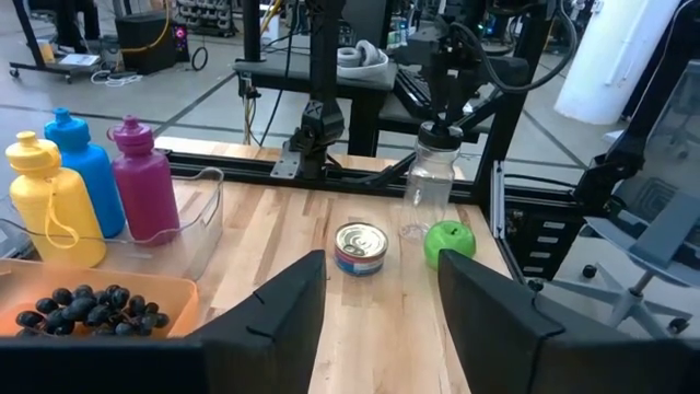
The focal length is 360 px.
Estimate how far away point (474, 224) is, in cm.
69.6
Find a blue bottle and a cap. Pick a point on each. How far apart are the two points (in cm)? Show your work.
Blue bottle: at (83, 157), depth ≈ 48.9 cm
Cap: at (33, 153), depth ≈ 41.2 cm
Difference across the image ≈ 0.6 cm
Depth difference = 48.9 − 41.2 = 7.7 cm
Distance = √(difference across the image² + depth difference²) = √(0.6² + 7.7²) = 7.7 cm
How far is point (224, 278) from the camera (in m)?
0.52
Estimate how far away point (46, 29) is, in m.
4.26
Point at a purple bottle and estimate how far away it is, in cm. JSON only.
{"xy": [142, 165], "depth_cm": 49.5}
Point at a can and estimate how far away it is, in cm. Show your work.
Pixel: (361, 239)
Opposite edges: (361, 222), (361, 275)
Size in pixels = 275 − 222 = 53 px
True size ≈ 8.8 cm
Depth = focal length × true size ÷ size in pixels = 360 × 8.8 ÷ 53 = 59.8 cm
